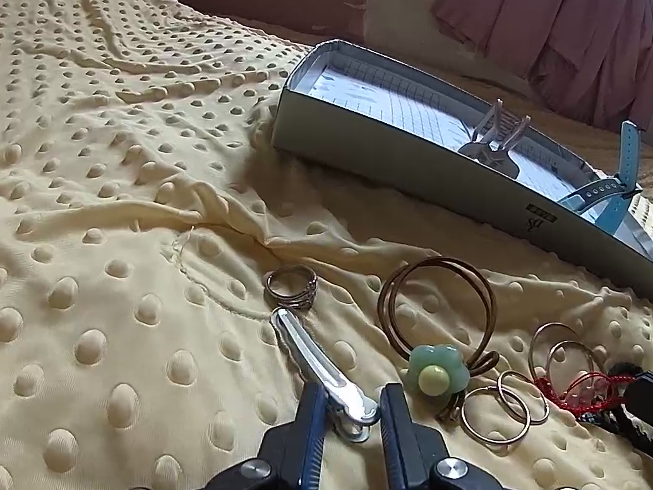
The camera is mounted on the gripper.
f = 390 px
**Question:** Is the green bead charm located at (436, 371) less than 5 cm in width? Answer yes or no.
**Answer:** yes

**Question:** Must the green bead charm go left or right to be in the horizontal centre of the picture?
**Answer:** left

